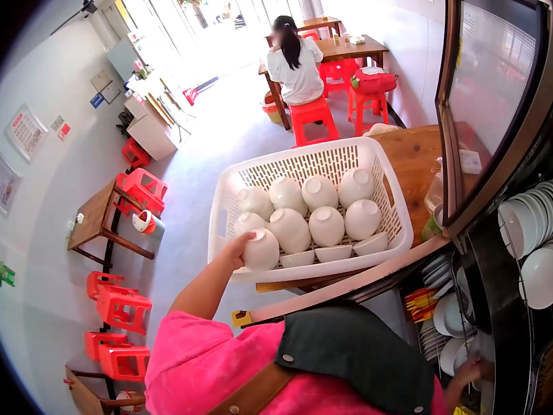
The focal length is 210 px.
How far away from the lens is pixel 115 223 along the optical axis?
8.440 ft

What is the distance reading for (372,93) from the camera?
1.391 meters

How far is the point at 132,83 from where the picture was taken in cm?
205.6

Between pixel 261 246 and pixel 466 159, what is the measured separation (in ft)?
2.880

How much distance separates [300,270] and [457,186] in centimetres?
46.9

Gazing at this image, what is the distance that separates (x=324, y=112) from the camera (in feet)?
5.186

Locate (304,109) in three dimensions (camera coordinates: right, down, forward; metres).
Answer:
(0.212, -0.788, 1.565)

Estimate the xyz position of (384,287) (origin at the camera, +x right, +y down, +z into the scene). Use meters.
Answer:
(0.564, 0.429, 0.968)

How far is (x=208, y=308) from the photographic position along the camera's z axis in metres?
0.395

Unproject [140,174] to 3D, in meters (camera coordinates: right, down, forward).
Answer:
(-1.523, -0.361, 1.985)

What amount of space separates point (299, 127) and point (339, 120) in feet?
3.283

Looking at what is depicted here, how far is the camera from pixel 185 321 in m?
0.310

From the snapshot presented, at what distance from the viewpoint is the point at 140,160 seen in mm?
2997

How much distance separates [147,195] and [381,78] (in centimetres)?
259.3

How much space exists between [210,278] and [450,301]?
77.3 centimetres

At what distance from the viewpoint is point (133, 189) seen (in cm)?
198.0

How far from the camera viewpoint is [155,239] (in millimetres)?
2080
